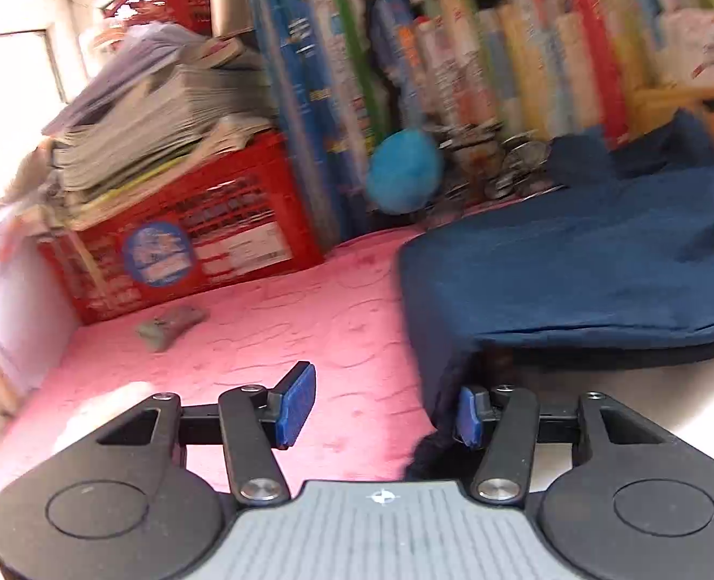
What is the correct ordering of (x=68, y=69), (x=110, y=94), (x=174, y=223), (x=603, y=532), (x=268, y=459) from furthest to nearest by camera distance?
1. (x=68, y=69)
2. (x=174, y=223)
3. (x=110, y=94)
4. (x=268, y=459)
5. (x=603, y=532)

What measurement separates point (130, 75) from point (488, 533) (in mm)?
410

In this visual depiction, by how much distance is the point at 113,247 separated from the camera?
1.340ft

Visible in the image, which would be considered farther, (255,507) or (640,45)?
(640,45)

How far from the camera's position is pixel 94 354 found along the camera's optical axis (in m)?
0.380

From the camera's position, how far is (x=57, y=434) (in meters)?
0.265

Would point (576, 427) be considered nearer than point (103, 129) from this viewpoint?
Yes

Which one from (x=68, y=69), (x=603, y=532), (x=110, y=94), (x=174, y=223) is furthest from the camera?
(x=68, y=69)

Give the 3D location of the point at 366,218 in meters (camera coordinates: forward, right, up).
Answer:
(0.392, 0.009, 0.070)

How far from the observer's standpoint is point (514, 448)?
0.071 metres

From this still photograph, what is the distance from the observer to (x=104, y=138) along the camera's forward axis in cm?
31.7

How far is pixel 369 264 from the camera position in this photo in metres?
0.351

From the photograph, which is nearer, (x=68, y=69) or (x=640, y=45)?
(x=640, y=45)

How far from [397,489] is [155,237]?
0.420 m

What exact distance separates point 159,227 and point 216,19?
8.78 inches

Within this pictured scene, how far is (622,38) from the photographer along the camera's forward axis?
32.9cm

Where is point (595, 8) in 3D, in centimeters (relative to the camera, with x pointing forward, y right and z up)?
(27.8, 23.5, 28.2)

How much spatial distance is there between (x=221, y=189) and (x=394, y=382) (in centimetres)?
26.3

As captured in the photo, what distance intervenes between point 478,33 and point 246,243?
0.323 m

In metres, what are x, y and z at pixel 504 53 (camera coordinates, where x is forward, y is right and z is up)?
(0.351, 0.152, 0.248)

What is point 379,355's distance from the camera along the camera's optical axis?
242mm

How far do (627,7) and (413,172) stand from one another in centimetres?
35.6

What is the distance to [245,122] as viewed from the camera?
302 millimetres
